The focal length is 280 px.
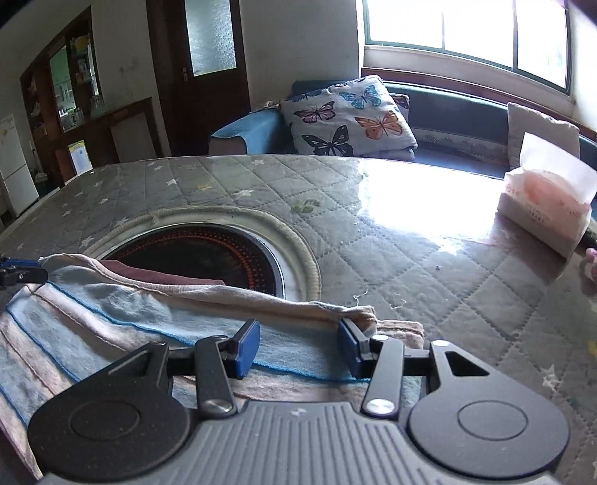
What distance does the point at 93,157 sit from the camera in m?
2.327

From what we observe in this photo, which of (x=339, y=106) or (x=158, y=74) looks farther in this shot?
(x=158, y=74)

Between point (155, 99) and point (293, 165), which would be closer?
point (293, 165)

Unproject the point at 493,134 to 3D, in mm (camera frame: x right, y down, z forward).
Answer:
(1187, -757, 1257)

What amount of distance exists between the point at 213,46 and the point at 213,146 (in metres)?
1.520

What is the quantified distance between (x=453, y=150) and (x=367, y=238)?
5.083ft

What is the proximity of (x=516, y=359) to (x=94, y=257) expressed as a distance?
43.6 cm

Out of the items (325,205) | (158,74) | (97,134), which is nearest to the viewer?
(325,205)

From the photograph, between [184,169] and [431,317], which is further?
[184,169]

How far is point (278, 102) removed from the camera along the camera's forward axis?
1543 mm

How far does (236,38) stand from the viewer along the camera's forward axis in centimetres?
147.3

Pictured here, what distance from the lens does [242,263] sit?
0.251 meters

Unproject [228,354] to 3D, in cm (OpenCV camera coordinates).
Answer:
(-2.5, 3.5, 9.4)

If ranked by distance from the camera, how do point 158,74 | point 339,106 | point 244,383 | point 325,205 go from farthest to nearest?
point 158,74, point 339,106, point 325,205, point 244,383

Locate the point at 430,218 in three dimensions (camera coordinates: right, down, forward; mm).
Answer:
(147, -44, 282)

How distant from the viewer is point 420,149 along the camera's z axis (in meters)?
1.412

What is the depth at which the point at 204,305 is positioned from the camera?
20.3cm

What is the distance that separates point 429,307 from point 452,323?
0.022 m

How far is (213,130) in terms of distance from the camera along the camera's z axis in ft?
6.985

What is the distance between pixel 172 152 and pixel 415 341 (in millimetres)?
2625

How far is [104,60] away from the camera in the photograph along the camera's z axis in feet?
5.521

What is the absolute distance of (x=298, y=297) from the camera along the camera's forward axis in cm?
21.3

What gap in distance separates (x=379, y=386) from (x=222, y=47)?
260.2 centimetres
